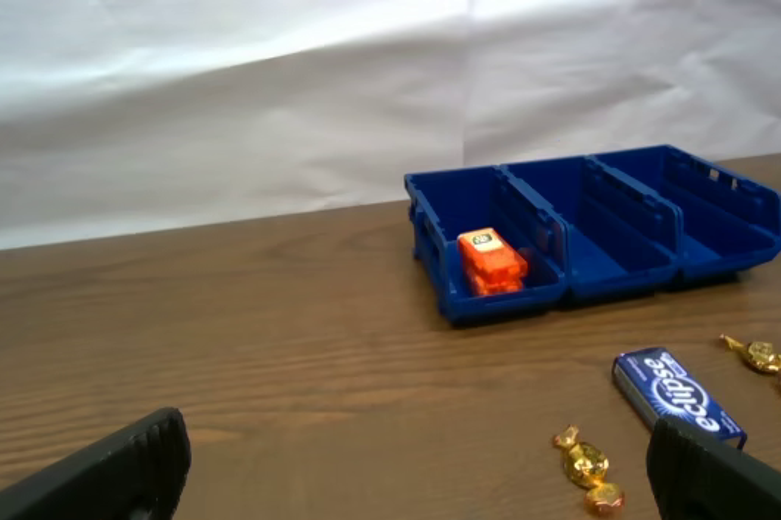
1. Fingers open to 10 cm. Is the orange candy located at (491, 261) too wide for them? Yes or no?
no
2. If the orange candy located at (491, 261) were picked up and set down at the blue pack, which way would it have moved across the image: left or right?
right
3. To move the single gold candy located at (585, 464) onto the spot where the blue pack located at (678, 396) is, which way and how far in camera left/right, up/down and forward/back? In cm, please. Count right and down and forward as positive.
6.6, -3.2, 2.3
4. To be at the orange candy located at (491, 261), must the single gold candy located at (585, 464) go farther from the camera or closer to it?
farther
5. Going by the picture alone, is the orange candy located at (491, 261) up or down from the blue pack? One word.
up
